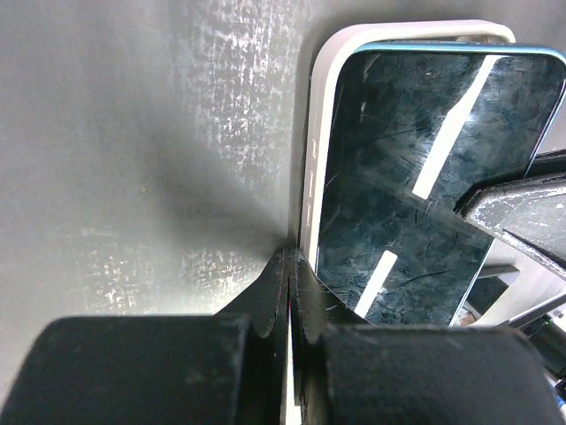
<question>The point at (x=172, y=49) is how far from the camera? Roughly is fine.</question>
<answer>~84 mm.</answer>
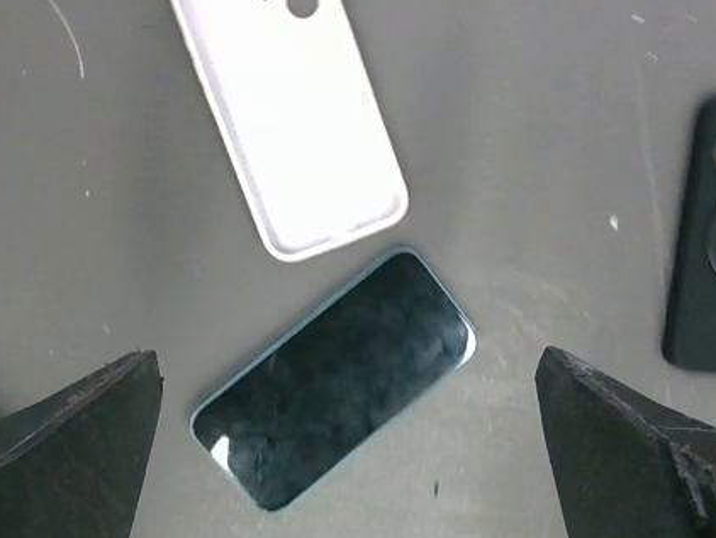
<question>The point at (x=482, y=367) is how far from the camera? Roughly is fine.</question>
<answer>~357 mm.</answer>
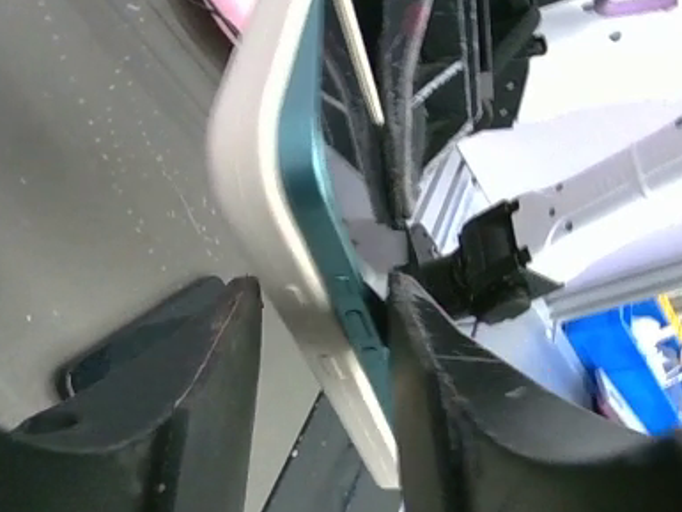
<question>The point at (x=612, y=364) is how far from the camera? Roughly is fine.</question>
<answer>~1012 mm.</answer>
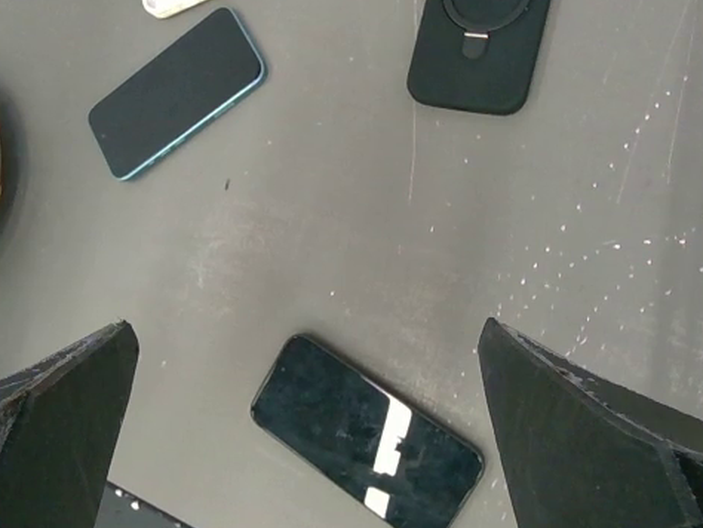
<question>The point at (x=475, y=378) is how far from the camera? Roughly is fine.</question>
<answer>~361 mm.</answer>
